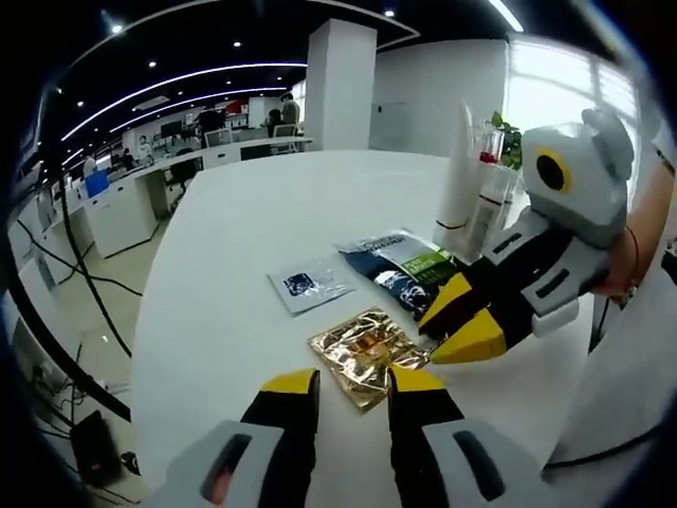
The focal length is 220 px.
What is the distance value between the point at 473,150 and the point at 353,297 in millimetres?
201

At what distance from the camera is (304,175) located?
0.537m

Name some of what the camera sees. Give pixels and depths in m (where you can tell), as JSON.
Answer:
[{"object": "clear container", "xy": [495, 159]}, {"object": "green plant", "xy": [508, 132], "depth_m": 0.756}, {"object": "small clear sachet", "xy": [307, 285]}, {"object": "crinkled gold sachet", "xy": [365, 352], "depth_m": 0.141}, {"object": "white table", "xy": [233, 243], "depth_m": 0.246}]

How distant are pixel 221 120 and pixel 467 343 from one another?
4.572 m

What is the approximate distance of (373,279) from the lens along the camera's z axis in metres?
0.205

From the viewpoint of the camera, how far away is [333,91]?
2022 mm

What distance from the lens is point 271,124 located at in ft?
8.915

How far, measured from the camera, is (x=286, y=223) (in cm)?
29.5

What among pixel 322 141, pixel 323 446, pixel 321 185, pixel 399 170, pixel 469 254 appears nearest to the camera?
pixel 323 446

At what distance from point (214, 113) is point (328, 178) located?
4154mm

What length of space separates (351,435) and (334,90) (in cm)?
290.9

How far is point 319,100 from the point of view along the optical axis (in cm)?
213.0

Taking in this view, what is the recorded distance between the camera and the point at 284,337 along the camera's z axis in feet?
0.484

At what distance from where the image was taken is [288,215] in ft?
1.042

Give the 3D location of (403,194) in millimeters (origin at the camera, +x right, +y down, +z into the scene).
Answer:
(114, -154, 440)

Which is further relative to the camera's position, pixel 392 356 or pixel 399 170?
pixel 399 170

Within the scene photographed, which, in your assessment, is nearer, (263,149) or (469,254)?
(469,254)

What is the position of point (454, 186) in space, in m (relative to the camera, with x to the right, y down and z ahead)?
(0.118, -0.090, 0.218)
